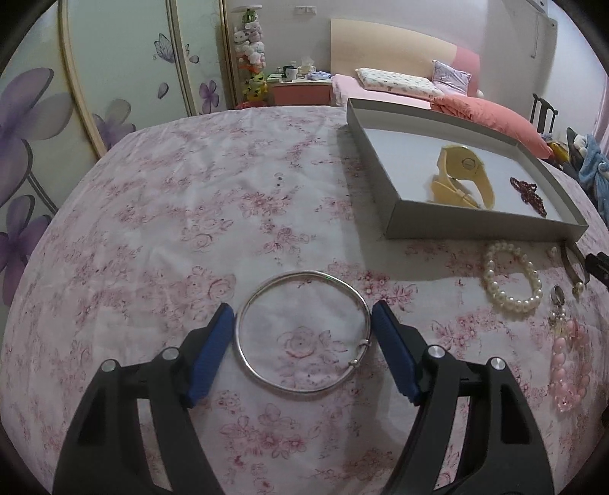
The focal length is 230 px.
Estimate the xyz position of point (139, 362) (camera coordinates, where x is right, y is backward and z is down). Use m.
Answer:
(-0.096, -0.099, 0.066)

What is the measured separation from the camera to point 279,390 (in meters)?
0.097

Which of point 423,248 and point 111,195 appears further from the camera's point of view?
point 111,195

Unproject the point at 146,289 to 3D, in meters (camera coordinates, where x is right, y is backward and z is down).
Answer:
(-0.105, -0.128, 0.028)

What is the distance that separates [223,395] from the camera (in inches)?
3.69

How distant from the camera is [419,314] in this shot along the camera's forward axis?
0.119 metres

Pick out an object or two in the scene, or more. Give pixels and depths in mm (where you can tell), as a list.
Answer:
- dark red bead bracelet (529,192)
- thin silver bangle (303,331)
- pink bead bracelet (569,366)
- pearl bracelet (512,276)
- yellow watch (463,174): 181 mm
- ring (558,293)

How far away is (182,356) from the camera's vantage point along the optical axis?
6.6cm

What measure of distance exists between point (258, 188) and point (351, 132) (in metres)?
0.137

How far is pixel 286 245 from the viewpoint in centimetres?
15.0

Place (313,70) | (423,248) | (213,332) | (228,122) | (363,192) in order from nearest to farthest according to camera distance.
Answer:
(213,332)
(423,248)
(363,192)
(228,122)
(313,70)

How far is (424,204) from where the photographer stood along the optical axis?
0.123m

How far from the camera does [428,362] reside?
0.064 meters

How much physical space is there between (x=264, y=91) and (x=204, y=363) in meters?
2.015

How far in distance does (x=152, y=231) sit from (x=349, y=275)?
0.507 feet

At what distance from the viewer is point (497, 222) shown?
13.0 cm

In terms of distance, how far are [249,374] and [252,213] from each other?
4.38 inches

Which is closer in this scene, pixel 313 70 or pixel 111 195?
pixel 111 195
